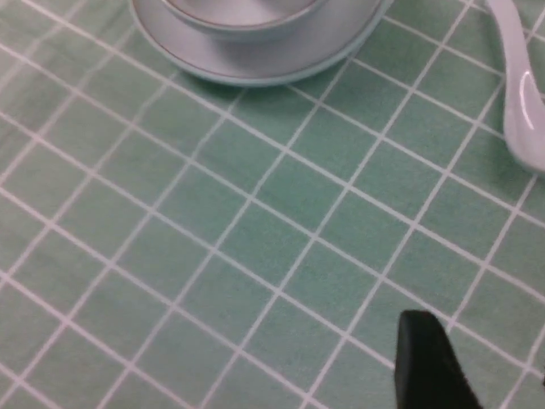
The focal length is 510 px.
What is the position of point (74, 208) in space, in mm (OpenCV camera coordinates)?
(-125, 3, 335)

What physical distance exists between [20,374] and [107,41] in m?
0.225

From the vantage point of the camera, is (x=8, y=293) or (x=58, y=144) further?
(x=58, y=144)

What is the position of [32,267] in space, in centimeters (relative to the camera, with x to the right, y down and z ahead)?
(-14.6, 3.8, 32.5)

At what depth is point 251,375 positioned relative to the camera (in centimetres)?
29.7

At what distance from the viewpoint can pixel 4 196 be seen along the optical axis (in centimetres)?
34.2

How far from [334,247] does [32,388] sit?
0.628ft

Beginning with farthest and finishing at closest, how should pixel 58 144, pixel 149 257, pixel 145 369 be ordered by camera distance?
pixel 58 144, pixel 149 257, pixel 145 369

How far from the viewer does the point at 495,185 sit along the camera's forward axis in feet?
1.052

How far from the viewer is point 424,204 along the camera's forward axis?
320 millimetres

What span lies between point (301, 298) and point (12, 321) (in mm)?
171

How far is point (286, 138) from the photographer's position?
34.0 cm

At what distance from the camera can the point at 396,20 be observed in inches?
14.27

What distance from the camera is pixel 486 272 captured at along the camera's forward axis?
305mm

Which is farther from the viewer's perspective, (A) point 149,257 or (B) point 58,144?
(B) point 58,144

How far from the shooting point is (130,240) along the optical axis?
0.326 m

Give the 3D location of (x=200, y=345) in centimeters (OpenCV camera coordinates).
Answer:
(-4.2, 8.2, 30.4)

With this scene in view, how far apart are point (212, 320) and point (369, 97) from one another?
0.177 m

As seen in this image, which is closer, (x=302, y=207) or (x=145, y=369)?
(x=145, y=369)

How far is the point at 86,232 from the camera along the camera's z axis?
33.0 centimetres

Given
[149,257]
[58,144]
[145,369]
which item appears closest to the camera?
[145,369]

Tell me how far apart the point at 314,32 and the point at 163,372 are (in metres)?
0.234

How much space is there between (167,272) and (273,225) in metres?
0.071
